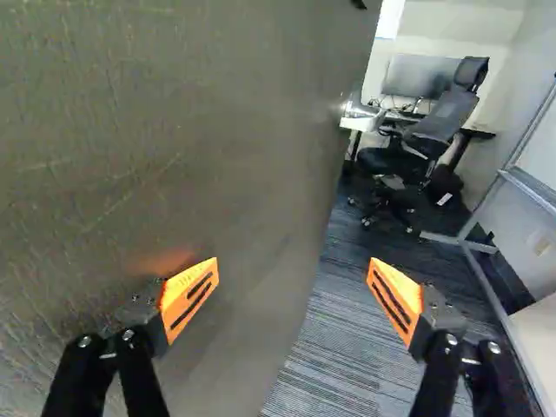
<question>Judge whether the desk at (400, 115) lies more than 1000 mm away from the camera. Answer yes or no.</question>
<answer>Yes</answer>
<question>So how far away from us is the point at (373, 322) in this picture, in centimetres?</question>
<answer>109.3</answer>
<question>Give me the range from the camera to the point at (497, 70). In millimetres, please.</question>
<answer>1993</answer>
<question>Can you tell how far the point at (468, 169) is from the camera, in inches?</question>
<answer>85.1</answer>
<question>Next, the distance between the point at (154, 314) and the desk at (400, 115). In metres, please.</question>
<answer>2.569</answer>
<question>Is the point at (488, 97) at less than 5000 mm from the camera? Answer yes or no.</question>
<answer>Yes</answer>
